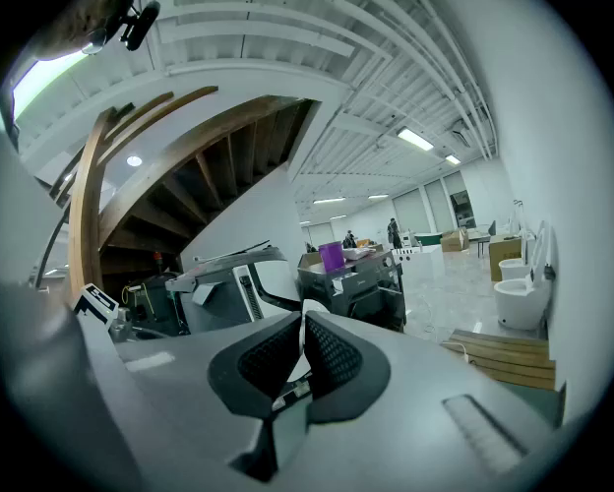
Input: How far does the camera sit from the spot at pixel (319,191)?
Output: About 416.8 centimeters
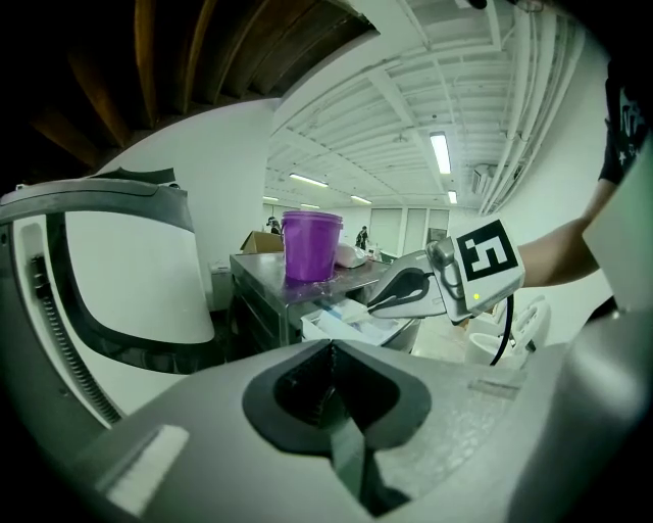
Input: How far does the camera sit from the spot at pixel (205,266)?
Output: About 125.2 centimeters
